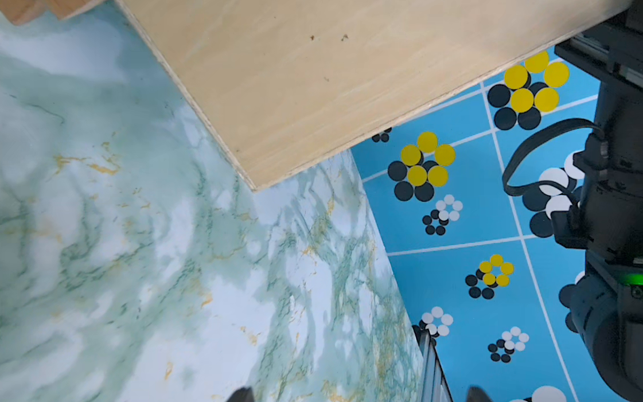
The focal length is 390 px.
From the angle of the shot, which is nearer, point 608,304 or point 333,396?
point 608,304

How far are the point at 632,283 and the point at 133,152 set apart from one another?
0.27 meters

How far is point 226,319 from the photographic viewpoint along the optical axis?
0.22 metres

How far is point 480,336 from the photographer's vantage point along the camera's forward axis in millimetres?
572

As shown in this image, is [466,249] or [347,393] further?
[466,249]

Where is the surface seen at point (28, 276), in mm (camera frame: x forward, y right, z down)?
(143, -101, 24)

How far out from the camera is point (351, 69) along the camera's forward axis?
16.4 centimetres

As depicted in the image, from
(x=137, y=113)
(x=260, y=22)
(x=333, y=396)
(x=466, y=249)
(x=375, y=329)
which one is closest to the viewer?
(x=260, y=22)

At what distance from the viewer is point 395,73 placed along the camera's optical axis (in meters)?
0.17

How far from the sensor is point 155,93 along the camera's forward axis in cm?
22.1

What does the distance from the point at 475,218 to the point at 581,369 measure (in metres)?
0.26

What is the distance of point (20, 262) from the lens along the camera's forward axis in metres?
0.14

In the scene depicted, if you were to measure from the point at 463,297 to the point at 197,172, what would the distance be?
464 mm

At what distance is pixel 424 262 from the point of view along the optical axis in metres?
0.57

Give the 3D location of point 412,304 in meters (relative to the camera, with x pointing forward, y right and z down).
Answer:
(0.597, 0.145, 0.151)

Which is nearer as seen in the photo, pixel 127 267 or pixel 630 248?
pixel 127 267

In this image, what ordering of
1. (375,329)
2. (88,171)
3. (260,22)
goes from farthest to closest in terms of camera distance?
1. (375,329)
2. (88,171)
3. (260,22)

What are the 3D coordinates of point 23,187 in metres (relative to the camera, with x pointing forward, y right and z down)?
(0.149, -0.107, -0.005)

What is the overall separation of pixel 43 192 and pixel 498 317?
56.8 centimetres

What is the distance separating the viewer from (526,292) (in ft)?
1.74

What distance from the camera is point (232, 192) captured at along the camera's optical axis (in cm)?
26.1

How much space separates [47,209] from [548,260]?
0.55m

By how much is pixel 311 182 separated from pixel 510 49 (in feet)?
0.80
